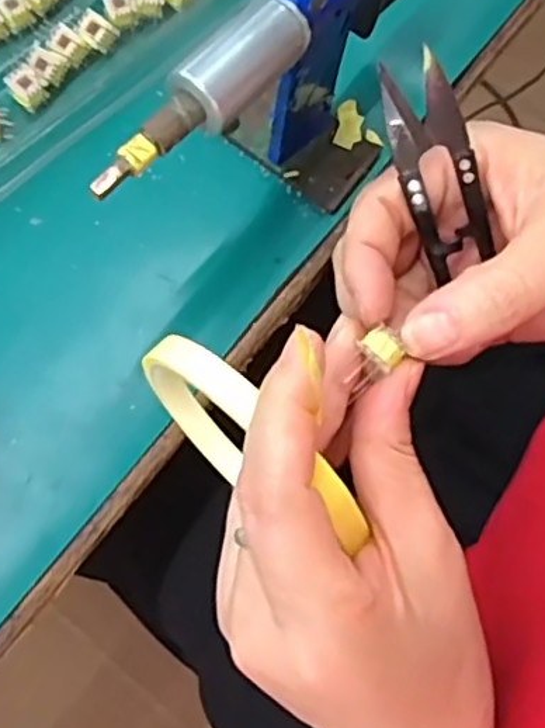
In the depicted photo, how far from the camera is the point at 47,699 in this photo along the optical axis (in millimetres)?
963

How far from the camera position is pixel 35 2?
14.17 inches

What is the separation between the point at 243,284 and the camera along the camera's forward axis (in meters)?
0.357

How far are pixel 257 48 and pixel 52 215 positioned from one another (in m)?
0.151

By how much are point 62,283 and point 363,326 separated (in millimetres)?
166

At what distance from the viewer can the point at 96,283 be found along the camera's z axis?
1.150ft

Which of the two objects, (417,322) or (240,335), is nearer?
(417,322)

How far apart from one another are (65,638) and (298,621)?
2.839 feet

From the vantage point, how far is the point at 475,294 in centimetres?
23.1

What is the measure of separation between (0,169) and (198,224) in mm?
95

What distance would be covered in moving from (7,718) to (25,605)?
0.723 meters

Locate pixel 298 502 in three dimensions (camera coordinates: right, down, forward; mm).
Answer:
(6, 32, 195)

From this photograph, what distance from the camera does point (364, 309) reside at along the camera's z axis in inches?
9.37

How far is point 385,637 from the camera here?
0.674 feet

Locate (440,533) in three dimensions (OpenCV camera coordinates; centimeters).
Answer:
(4.7, 4.7, 23.6)

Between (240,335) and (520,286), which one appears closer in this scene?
(520,286)

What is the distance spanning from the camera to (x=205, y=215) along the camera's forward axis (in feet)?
1.184

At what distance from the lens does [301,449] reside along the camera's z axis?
0.198m

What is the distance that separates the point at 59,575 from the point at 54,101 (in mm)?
215

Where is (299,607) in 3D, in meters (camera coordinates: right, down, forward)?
(0.006, 0.057, 0.197)
